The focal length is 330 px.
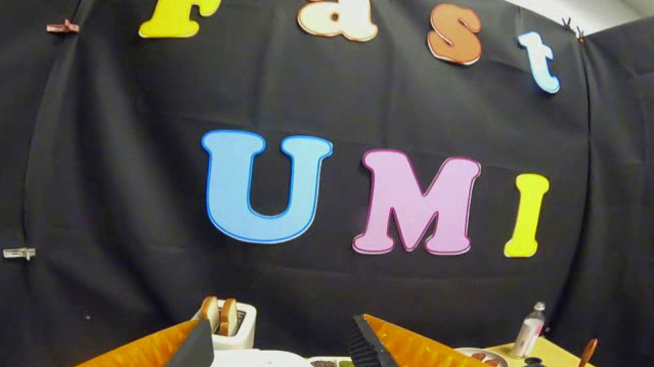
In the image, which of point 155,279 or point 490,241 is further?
point 490,241

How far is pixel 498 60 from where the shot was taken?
2.886 ft

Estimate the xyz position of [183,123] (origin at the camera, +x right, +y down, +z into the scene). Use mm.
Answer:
(-362, -175, 762)

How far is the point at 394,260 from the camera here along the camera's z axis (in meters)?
0.825

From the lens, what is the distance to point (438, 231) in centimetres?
84.0

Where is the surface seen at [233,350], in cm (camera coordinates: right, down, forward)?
(-15.9, 35.5, 51.8)

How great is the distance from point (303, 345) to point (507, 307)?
25.81 inches

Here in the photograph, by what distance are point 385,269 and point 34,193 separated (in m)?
0.980

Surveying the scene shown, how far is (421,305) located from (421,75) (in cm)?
72.2

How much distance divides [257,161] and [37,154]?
626 mm

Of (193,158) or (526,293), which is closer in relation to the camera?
(193,158)

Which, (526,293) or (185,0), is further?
(526,293)

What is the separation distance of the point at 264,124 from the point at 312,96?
0.152 m

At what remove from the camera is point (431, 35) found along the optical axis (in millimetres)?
869

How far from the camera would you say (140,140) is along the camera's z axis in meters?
0.737

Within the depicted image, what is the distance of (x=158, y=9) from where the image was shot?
735 mm

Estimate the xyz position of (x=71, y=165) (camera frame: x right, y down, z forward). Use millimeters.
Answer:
(-684, -51, 685)

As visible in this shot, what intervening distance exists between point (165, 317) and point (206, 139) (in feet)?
1.872

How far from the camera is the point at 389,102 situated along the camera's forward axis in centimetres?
85.4

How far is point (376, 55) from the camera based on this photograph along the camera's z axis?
0.854 metres

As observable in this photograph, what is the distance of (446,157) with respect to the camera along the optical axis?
85.4cm
